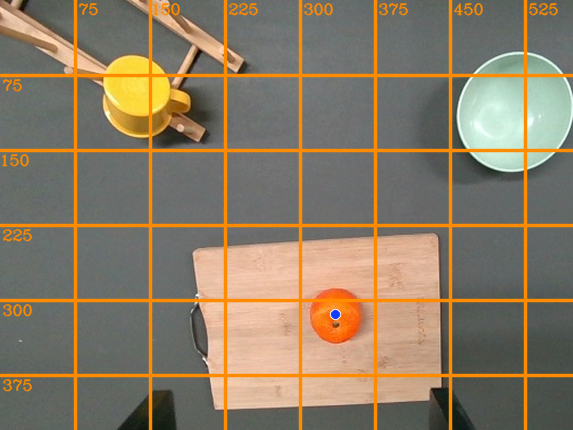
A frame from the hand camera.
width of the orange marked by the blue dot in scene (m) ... 0.066
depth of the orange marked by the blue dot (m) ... 0.546
